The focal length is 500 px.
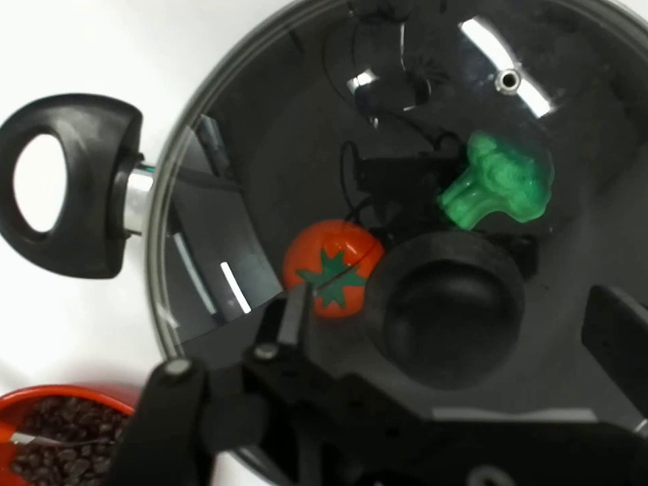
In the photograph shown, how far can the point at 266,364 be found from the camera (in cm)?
11.1

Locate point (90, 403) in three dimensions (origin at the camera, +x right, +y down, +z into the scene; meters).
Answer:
(-0.162, 0.112, 0.355)

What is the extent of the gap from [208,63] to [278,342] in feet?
0.752

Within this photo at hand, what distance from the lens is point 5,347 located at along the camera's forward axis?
1.207ft

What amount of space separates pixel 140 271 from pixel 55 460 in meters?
0.151

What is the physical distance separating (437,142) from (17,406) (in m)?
0.312

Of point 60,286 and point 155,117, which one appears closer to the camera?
point 155,117

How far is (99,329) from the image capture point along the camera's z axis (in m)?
0.356

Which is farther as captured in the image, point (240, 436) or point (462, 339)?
point (462, 339)

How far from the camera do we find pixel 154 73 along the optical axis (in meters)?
0.304

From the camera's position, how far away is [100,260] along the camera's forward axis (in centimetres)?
23.7

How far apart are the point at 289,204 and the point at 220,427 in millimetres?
198

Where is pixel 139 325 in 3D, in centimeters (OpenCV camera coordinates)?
(-12.7, 5.7, 35.2)

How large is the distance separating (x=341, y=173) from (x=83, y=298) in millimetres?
200

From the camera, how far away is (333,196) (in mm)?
301

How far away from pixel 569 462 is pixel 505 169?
8.13 inches

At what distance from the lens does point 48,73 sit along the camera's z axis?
0.311 metres

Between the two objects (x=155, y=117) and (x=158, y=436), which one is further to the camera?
(x=155, y=117)

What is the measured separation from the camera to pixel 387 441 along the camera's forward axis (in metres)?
0.082

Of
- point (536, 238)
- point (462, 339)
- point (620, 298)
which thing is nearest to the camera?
point (620, 298)

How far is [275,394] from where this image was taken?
0.103m

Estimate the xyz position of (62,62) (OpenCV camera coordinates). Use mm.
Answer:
(-156, -108, 308)

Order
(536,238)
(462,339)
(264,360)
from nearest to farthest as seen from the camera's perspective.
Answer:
1. (264,360)
2. (462,339)
3. (536,238)
